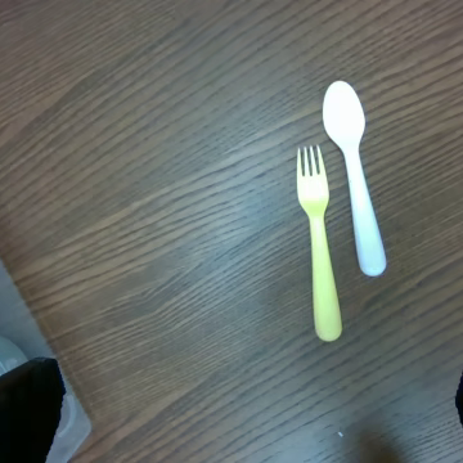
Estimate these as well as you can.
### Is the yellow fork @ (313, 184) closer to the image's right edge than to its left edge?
Yes

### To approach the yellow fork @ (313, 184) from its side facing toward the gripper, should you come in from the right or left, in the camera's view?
Left

